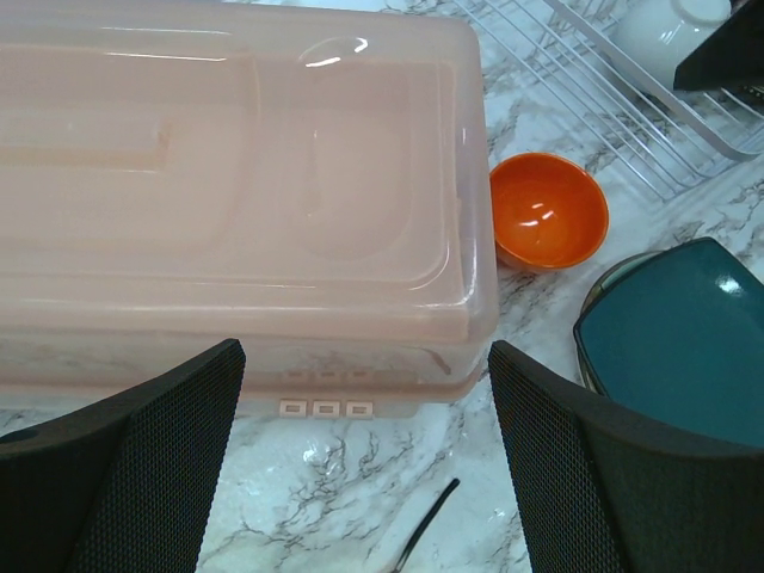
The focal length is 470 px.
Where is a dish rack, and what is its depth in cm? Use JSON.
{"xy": [677, 142], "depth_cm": 50.0}
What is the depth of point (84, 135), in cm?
22.5
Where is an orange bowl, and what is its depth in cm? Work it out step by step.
Position in the image: (550, 205)
Edges: (545, 154), (555, 268)
Size in pixels = sqrt((555 - 545)^2 + (268 - 154)^2) = 114 px
Physical size: about 10.3 cm
Depth = focal length * physical size / size in pixels = 470 * 10.3 / 114 = 42.5 cm
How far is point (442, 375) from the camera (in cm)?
25.9
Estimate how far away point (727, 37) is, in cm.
21.7
